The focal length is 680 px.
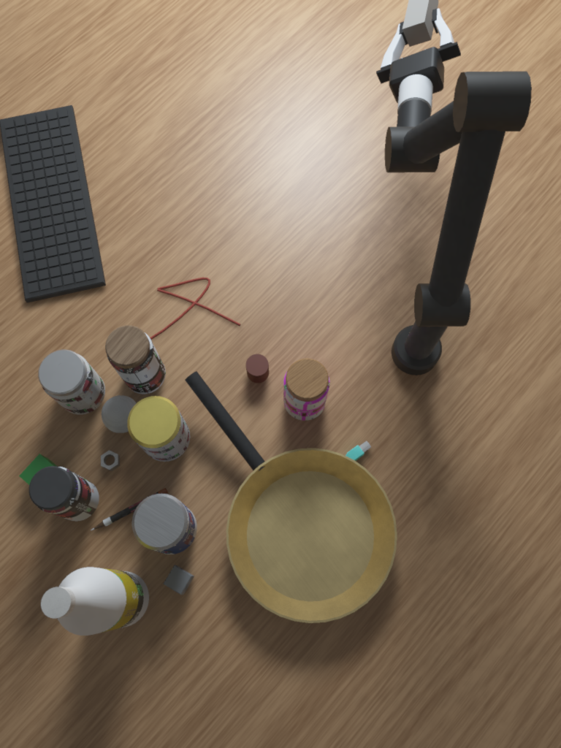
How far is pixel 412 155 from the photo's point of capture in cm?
84.4

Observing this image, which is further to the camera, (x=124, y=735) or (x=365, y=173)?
(x=365, y=173)

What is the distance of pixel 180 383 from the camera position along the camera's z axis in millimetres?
1071

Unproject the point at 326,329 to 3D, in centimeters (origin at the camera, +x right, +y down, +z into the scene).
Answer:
(7.5, -7.2, 109.8)

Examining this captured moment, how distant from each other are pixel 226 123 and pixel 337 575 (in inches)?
31.30

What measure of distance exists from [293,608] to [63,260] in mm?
656

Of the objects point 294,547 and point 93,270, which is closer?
point 294,547

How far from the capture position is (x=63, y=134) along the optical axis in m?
1.192

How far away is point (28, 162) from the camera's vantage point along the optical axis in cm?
117.8

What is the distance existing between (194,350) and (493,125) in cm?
57.8

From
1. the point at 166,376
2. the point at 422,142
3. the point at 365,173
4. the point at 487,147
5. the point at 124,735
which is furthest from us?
the point at 365,173

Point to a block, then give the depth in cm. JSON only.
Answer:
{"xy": [418, 21], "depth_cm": 98.7}

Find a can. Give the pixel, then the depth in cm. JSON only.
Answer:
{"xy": [158, 428], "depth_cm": 93.7}

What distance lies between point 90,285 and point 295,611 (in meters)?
0.599

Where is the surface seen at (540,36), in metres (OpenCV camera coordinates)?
(0.485, -0.632, 1.275)

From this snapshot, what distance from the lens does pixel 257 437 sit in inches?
41.12

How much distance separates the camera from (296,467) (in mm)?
1017

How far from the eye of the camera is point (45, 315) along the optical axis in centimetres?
110.6

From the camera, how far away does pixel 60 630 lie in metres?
0.961
